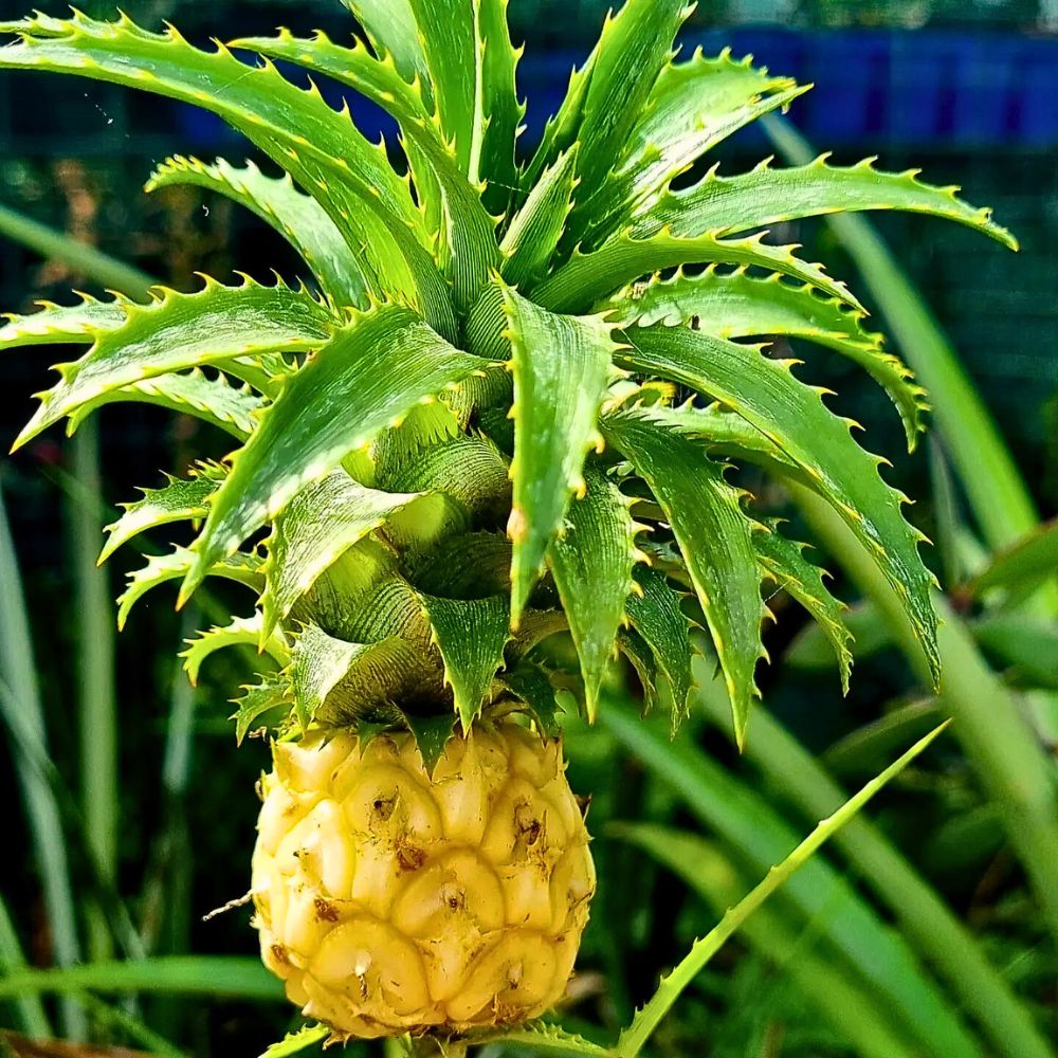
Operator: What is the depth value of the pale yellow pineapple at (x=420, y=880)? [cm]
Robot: 36 cm
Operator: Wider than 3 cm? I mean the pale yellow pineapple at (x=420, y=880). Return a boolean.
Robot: true
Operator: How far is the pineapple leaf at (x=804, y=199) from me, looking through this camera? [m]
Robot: 0.36 m
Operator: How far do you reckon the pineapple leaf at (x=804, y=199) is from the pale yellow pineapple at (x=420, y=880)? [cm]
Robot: 16 cm
